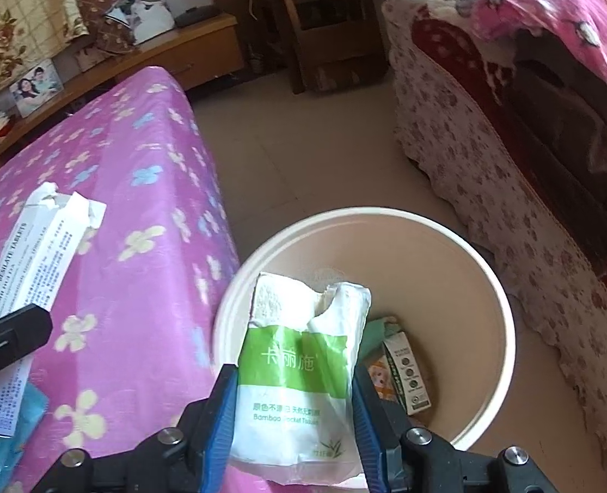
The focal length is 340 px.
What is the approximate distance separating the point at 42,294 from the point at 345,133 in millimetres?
1091

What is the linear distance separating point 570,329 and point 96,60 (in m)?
1.96

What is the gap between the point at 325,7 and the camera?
3.756ft

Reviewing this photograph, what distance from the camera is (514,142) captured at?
0.41 metres

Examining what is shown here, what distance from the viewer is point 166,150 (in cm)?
37.2

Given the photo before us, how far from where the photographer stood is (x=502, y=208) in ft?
1.75

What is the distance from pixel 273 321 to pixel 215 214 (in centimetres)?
43.4

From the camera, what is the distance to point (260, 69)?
155.4 centimetres

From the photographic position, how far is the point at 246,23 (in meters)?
1.38

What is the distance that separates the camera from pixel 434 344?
415mm

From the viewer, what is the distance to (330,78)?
1244 millimetres

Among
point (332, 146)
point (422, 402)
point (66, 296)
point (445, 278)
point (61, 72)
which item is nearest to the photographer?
point (66, 296)

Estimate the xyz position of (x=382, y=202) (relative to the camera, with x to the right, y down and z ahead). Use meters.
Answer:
(0.207, -0.116, 0.855)

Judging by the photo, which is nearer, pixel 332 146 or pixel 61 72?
pixel 332 146

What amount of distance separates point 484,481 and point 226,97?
65.83 inches

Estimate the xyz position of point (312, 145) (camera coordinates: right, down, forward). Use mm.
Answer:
(30, -334, 1073)

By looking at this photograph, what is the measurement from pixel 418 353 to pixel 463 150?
1.361 ft

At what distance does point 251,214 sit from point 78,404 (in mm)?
767

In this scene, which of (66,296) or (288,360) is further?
(66,296)

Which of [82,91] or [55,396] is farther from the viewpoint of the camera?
[82,91]

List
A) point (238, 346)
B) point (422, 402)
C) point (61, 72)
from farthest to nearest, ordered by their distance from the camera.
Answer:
point (61, 72) > point (422, 402) > point (238, 346)

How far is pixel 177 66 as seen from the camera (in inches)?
47.18

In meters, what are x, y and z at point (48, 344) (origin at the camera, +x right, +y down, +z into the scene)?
(-0.207, 0.073, 0.205)
